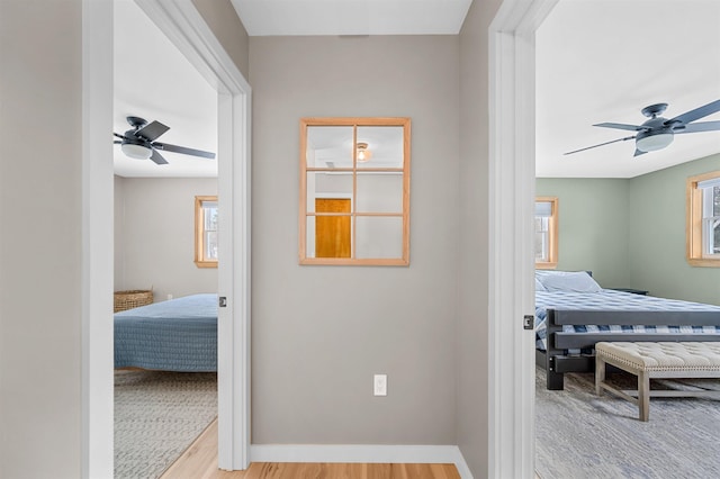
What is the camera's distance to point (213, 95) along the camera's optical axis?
305 centimetres

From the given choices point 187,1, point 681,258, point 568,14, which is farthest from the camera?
point 681,258

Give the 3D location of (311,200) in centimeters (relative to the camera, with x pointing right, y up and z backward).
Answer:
(-28, 22, -217)

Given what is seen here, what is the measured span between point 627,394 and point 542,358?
0.65 m

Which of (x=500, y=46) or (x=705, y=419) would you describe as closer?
(x=500, y=46)

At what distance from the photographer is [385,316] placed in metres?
2.16

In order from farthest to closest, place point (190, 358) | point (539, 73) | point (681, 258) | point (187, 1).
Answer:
1. point (681, 258)
2. point (190, 358)
3. point (539, 73)
4. point (187, 1)

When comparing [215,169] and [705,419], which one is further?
[215,169]

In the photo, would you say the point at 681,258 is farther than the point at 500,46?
Yes

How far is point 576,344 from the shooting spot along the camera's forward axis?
326 cm

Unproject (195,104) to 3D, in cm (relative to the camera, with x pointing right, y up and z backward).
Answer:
(-140, 116, -324)

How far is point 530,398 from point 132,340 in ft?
10.3

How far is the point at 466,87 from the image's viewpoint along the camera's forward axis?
200cm

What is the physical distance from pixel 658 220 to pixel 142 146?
676 cm

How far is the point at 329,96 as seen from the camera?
2148 mm

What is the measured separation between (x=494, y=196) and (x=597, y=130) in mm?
3072

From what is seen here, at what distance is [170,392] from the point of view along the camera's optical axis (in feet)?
10.5

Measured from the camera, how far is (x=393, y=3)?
1.88 meters

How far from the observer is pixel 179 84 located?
285 centimetres

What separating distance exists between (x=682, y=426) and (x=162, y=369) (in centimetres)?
393

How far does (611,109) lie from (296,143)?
288 cm

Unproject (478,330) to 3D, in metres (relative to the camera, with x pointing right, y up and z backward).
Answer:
(0.55, -0.42, -1.76)

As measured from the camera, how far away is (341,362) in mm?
2152
